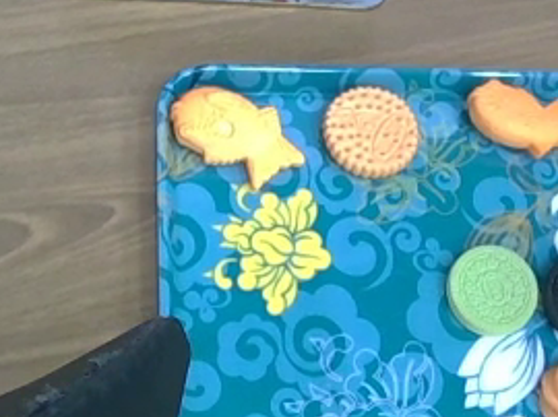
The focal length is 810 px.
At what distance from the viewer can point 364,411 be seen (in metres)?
0.351

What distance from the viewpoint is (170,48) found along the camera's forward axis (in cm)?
41.4

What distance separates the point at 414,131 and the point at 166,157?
0.387ft

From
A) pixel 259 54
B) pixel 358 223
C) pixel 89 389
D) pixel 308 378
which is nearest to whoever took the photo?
pixel 89 389

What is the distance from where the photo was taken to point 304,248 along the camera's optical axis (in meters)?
0.377

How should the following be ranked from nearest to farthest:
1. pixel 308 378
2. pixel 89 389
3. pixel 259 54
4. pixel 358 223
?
pixel 89 389 → pixel 308 378 → pixel 358 223 → pixel 259 54

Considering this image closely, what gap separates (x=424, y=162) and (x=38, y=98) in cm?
18.3

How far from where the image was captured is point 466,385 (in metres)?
0.359

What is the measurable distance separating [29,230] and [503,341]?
0.218 metres

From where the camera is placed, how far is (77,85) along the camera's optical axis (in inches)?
15.83

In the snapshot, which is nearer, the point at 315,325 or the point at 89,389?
the point at 89,389

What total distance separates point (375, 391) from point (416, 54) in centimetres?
18.1

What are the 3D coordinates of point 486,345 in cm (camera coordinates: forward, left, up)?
(36.6, -9.7, -6.4)

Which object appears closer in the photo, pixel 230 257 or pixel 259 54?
pixel 230 257

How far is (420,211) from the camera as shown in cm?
38.9

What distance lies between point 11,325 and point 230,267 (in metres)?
0.092

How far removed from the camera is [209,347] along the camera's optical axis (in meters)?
0.357

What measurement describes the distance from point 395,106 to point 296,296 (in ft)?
0.352

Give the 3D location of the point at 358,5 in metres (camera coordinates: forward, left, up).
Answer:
(0.431, -0.043, 0.108)

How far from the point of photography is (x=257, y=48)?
0.419 m

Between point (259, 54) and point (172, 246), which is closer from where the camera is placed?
point (172, 246)

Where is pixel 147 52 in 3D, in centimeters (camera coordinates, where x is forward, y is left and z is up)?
(41.2, 6.2, 7.5)

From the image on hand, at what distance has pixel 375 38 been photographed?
42.9 cm
